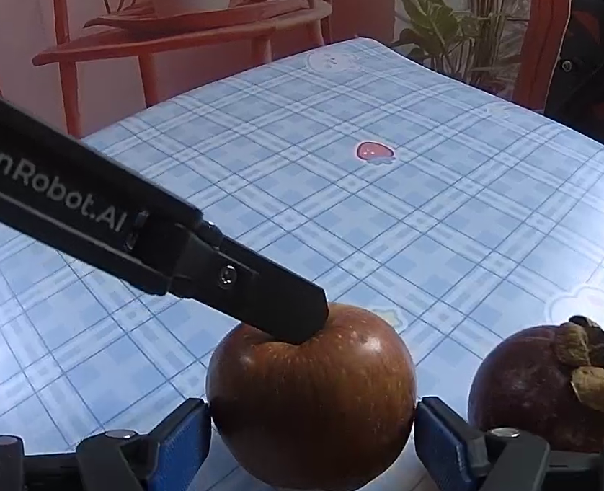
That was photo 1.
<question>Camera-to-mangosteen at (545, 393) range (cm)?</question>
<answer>It's roughly 14 centimeters from the lens.</answer>
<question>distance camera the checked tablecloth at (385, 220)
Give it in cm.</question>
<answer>Looks like 28 centimeters.</answer>
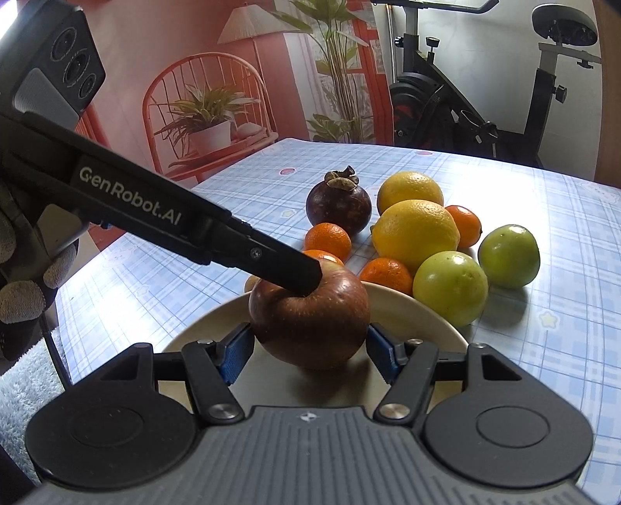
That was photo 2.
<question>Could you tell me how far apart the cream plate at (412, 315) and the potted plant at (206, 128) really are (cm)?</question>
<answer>About 86 centimeters, straight-line.</answer>
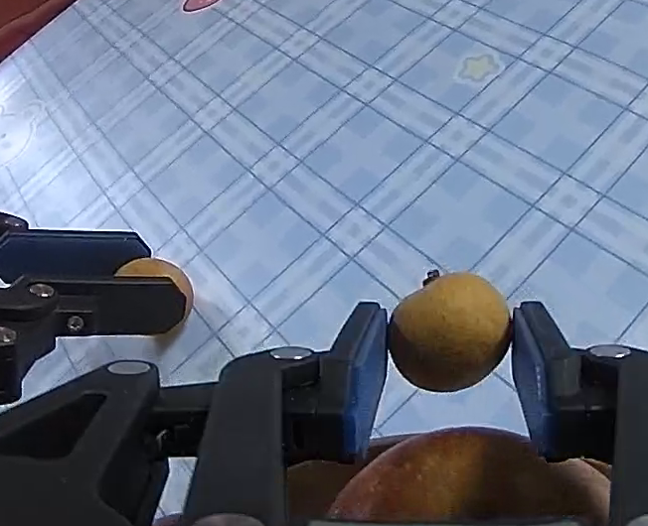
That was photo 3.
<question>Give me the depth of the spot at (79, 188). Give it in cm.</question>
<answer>It's roughly 31 centimeters from the lens.</answer>
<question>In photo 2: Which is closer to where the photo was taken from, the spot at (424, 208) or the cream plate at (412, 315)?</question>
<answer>The cream plate at (412, 315) is closest.</answer>
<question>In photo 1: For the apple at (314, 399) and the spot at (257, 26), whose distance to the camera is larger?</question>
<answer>My answer is the spot at (257, 26).</answer>
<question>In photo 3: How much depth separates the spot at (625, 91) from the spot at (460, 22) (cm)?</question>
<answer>I'd say 5 centimeters.</answer>
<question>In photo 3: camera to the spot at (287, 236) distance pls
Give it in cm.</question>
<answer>It's roughly 25 centimeters from the lens.</answer>
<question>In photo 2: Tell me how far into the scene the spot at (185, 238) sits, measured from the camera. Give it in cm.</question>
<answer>9 centimeters, roughly.</answer>
